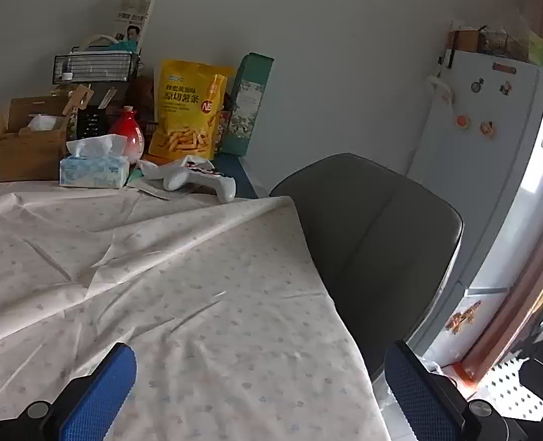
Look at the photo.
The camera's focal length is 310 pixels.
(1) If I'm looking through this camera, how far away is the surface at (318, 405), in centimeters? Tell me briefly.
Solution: The z-distance from the camera to the surface at (318, 405) is 26.5 centimeters.
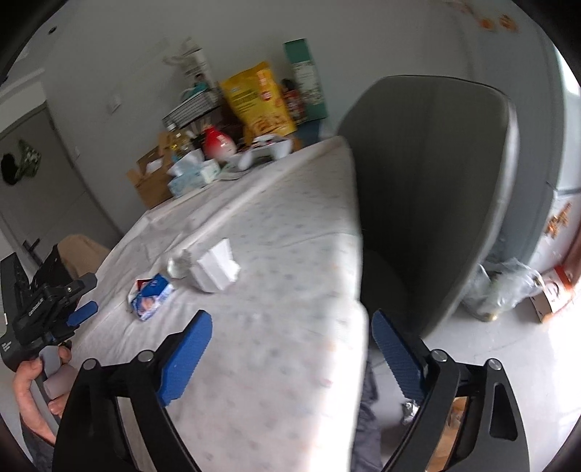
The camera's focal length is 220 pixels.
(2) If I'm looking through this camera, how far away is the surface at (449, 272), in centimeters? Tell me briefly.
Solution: The z-distance from the camera to the surface at (449, 272) is 24.7 centimeters.
